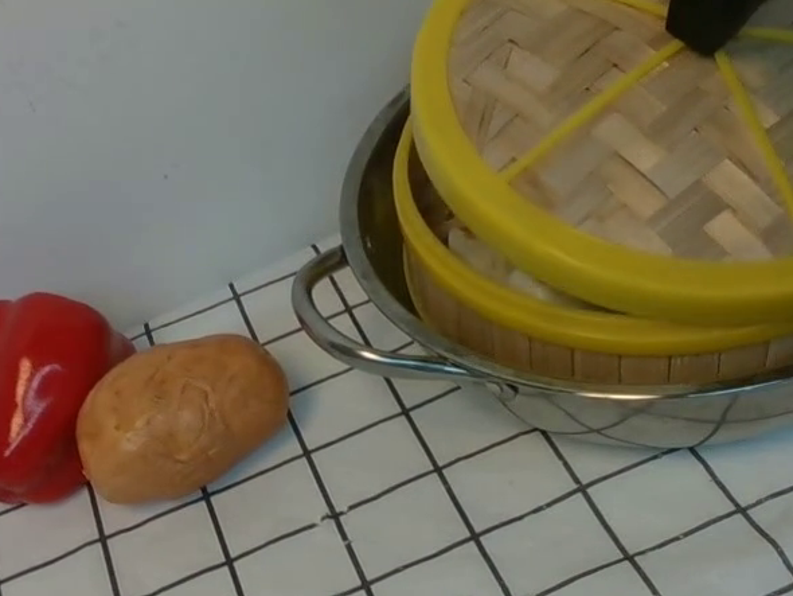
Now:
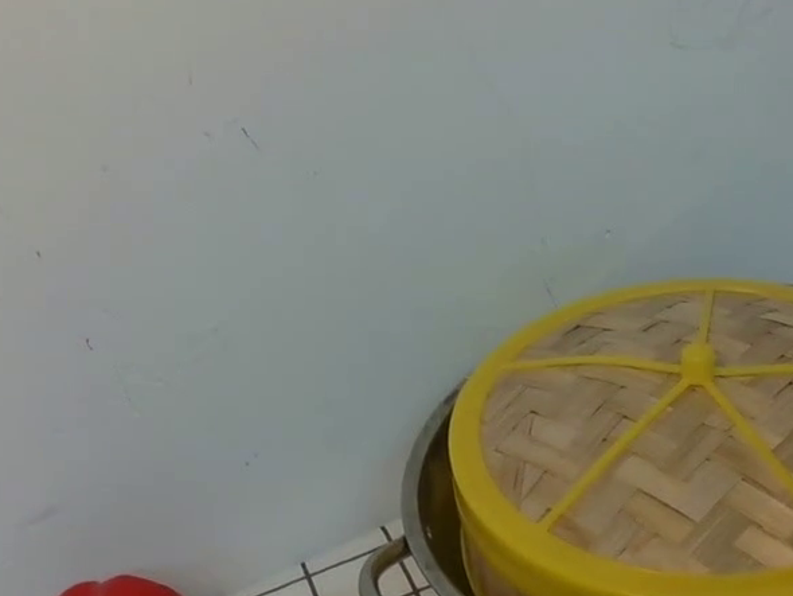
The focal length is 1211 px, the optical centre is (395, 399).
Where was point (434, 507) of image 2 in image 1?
[376, 218]
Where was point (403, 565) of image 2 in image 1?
[335, 279]
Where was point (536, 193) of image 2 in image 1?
out of view
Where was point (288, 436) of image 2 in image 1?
[208, 145]
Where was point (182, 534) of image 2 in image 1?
[100, 252]
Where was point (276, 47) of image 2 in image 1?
out of view
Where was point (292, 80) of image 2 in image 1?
out of view
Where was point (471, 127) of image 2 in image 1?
out of view
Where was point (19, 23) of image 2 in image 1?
out of view
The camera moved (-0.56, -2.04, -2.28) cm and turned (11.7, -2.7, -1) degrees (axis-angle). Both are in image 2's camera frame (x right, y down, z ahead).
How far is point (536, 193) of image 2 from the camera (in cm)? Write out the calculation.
Same point in image 1: out of view, so can't triangulate
Depth ≈ 59.9 cm
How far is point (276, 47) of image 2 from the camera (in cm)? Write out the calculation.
Same point in image 1: out of view, so can't triangulate
Depth ≈ 51.7 cm
